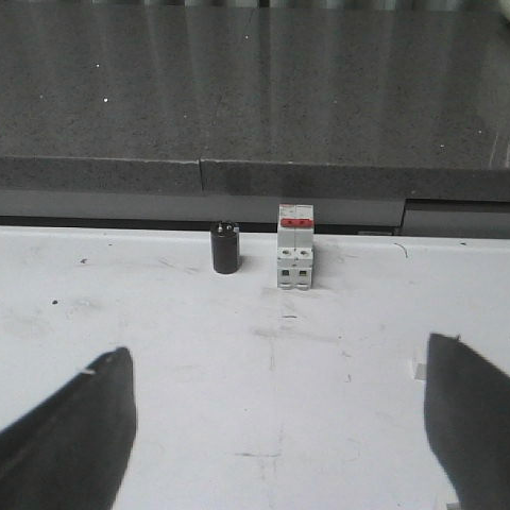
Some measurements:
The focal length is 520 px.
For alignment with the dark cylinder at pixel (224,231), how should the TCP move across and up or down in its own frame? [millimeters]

Go 56 mm left and 105 mm down.

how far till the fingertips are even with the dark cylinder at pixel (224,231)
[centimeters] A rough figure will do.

40 cm from the fingertips.

